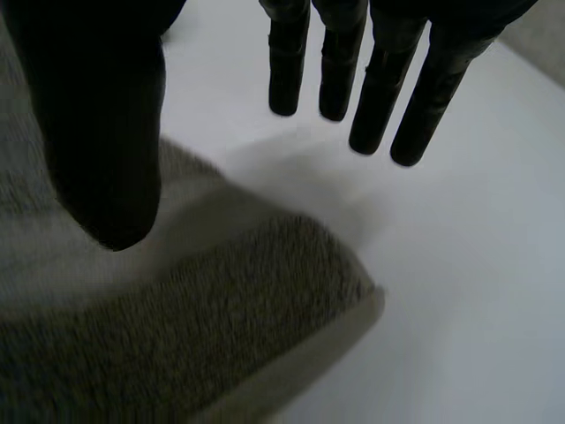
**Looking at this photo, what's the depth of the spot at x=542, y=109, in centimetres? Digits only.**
42.5

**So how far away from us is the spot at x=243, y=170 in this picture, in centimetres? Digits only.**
21.0

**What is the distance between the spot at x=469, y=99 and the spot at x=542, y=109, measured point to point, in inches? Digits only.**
5.6

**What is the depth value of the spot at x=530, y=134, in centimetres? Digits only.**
36.8

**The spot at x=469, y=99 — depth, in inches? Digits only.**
14.3

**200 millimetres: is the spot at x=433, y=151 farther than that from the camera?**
Yes.

